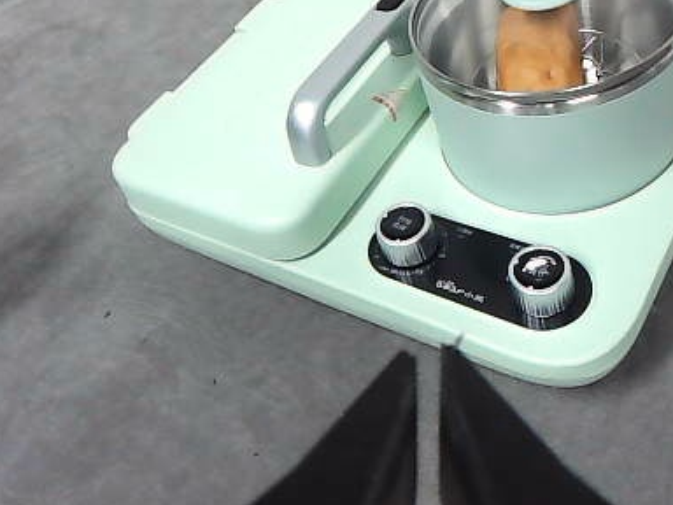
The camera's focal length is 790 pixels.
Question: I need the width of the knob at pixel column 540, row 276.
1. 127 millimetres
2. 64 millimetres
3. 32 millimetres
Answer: 3

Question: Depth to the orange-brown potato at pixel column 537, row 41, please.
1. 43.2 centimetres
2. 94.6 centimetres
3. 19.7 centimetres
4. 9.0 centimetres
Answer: 1

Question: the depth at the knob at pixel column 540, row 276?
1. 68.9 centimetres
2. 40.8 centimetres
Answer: 2

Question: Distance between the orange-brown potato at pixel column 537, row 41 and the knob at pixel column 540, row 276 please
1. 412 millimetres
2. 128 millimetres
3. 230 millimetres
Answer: 2

